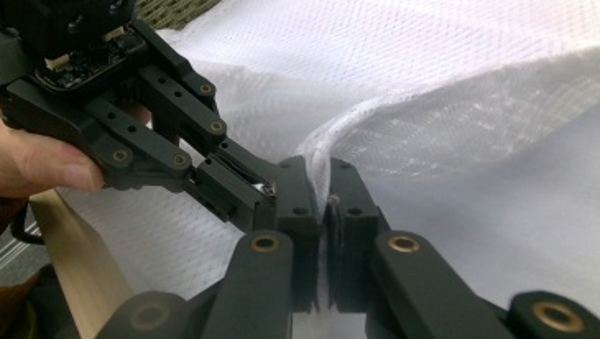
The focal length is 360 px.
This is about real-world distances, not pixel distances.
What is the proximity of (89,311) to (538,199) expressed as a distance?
25.1 centimetres

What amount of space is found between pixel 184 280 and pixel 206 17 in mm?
288

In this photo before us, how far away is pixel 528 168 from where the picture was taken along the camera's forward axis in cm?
17.6

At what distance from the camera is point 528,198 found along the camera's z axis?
17.0 cm

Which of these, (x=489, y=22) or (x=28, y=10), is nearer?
(x=28, y=10)

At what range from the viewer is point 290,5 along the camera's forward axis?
0.340m

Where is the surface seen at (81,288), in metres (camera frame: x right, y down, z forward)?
(-0.141, 0.077, 0.222)

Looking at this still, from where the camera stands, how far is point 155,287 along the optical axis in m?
0.193

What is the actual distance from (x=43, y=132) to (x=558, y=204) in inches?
8.95

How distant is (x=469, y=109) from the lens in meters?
0.147

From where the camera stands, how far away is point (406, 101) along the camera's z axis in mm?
134

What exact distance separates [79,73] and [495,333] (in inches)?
6.41

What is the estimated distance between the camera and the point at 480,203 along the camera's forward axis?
6.83 inches

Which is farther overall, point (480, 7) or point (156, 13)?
point (156, 13)

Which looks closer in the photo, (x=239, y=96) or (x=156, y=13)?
(x=239, y=96)

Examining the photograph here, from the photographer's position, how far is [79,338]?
0.260 meters

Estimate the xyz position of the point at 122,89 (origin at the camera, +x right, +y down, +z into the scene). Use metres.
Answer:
(-0.084, -0.038, 0.163)
